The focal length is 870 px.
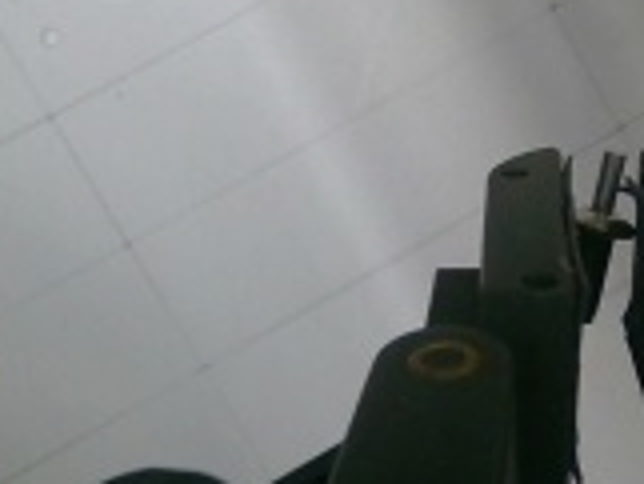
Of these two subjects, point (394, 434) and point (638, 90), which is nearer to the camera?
point (394, 434)

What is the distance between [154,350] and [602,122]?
10.6 centimetres

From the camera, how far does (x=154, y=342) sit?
0.20m

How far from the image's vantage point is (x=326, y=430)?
0.629ft

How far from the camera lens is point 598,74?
17.9 cm

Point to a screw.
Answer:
[606, 186]

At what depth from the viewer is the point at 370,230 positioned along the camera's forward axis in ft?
0.62

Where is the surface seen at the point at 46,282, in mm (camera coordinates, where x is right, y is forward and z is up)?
(-54, 197, -8)

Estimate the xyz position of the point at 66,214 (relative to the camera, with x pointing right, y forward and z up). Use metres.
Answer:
(-0.050, 0.195, 0.006)

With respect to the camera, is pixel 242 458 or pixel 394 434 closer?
pixel 394 434

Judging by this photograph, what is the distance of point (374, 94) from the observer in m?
0.19

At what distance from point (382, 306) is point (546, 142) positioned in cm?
5.0

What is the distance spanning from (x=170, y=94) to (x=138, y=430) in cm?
7.0

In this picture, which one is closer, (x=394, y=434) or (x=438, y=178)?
(x=394, y=434)

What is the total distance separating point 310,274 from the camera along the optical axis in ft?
0.62

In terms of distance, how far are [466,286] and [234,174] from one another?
106 mm

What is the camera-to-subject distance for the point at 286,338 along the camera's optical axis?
0.628 feet

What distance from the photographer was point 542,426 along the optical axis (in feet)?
0.26
